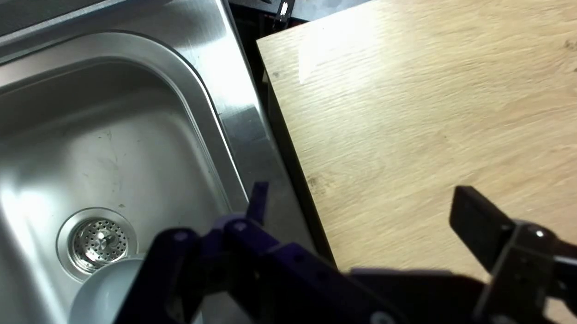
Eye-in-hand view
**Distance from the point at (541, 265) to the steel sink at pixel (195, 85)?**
The distance is about 342 mm.

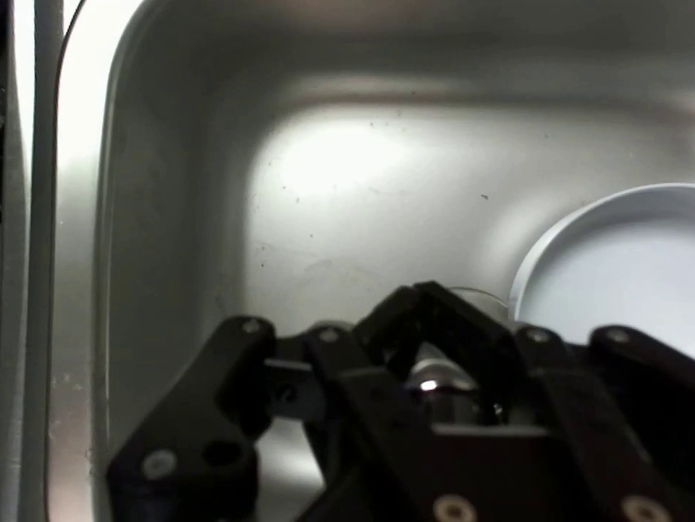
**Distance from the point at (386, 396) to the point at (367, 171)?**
The distance is about 308 mm.

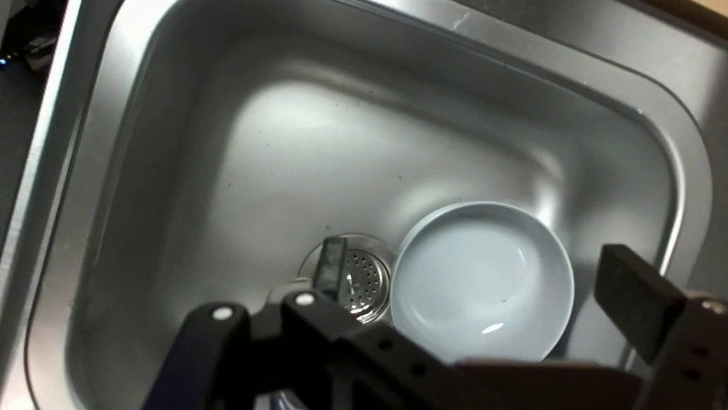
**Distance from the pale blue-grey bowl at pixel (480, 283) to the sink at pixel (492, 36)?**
The distance is about 270 mm.

